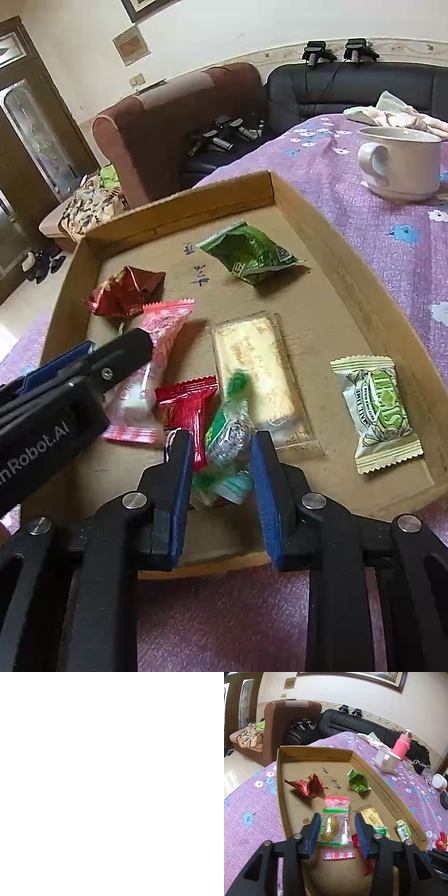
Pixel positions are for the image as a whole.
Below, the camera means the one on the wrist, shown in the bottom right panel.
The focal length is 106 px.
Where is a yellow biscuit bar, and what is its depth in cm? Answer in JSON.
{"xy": [371, 817], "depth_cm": 16.5}
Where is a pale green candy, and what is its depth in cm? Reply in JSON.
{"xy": [404, 829], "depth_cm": 15.6}
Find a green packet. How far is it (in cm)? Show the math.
Location: (358, 782)
Endpoints: (349, 771), (365, 791)
Span in the image = √((365 − 349)² + (791 − 771)²) = 26 px
Real span ≈ 4.9 cm
Depth = focal length × real span ÷ span in the image = 106 × 4.9 ÷ 26 = 20.0 cm
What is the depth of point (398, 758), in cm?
29.8
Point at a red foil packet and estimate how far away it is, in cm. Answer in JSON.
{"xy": [307, 785], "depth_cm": 15.0}
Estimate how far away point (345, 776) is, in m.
0.250
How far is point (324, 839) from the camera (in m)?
0.117
